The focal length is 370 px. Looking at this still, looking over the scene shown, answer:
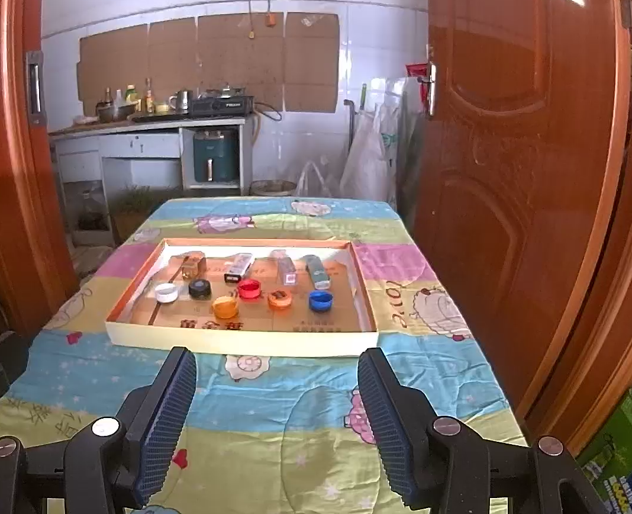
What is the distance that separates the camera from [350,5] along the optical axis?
1902 mm

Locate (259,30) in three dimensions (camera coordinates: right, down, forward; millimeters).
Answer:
(-320, -1416, 1950)

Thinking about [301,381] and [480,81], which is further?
[480,81]

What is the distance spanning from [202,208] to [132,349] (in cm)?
47.4

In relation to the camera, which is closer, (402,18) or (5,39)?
(5,39)

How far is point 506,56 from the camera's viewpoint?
0.65 meters

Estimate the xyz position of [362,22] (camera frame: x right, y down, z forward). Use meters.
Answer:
(0.327, -1.469, 1.956)

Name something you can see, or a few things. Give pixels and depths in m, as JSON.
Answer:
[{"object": "kitchen counter", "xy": [155, 122], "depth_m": 1.678}, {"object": "colourful cartoon cloth", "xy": [287, 447], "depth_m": 0.275}, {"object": "shallow cardboard tray", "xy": [239, 341], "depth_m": 0.365}]

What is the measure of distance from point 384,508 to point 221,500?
0.403ft

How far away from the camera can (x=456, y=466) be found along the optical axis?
0.07 m

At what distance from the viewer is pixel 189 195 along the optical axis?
1.94 metres

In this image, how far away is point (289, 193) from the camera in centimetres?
210.5

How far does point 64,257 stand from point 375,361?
0.49 meters

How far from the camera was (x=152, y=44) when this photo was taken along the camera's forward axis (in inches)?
75.79

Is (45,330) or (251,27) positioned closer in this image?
(45,330)

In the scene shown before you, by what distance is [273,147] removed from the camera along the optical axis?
7.295 ft

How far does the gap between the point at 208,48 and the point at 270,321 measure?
217.2 cm

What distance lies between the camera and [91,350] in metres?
0.35
